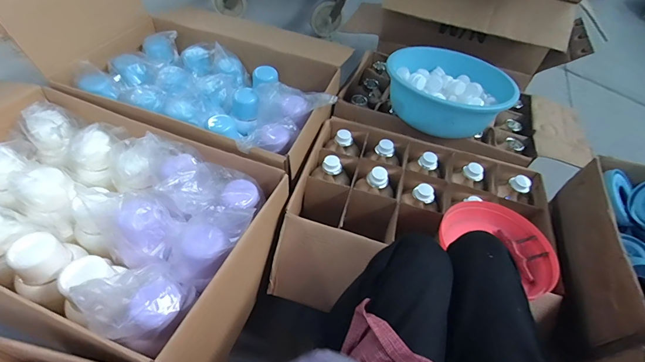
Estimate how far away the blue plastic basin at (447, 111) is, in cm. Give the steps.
Edge pixels: (386, 68), (519, 98)
Physical size ≈ 42.4 cm
Size in pixels = √((519 − 386)² + (98 − 68)²) = 136 px
Focal length ≈ 330 px
Depth = focal length × physical size ÷ size in pixels = 330 × 42.4 ÷ 136 = 102.9 cm
